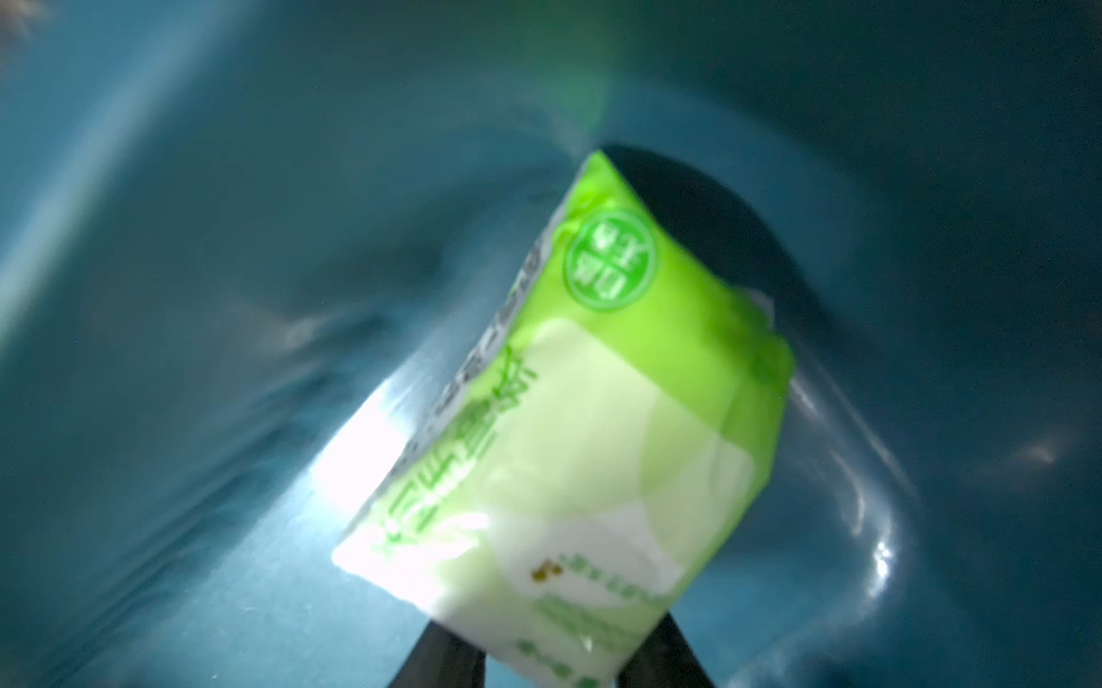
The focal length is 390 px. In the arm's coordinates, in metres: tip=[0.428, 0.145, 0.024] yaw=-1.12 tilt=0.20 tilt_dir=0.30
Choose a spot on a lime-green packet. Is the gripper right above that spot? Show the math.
Lime-green packet: at (488, 522)
Going straight down, the gripper lands at: (547, 548)
Error right in the image: about -0.011 m
Error up in the image: about 0.033 m
Image right, in the arm's axes = (cos(yaw), sin(yaw)) = (cos(-1.12), sin(-1.12)) = (0.436, -0.900)
Image up, in the arm's axes = (-sin(yaw), cos(yaw)) = (0.900, 0.436)
Move = error right * image right + error up * image up = -0.011 * (0.436, -0.900) + 0.033 * (0.900, 0.436) = (0.025, 0.024) m
Target = tip + move = (0.428, 0.145) + (0.025, 0.024) = (0.453, 0.169) m
Length of the move = sqrt(0.025^2 + 0.024^2) = 0.035 m
Lined up (within 0.02 m)? 0.035 >= 0.02, so no
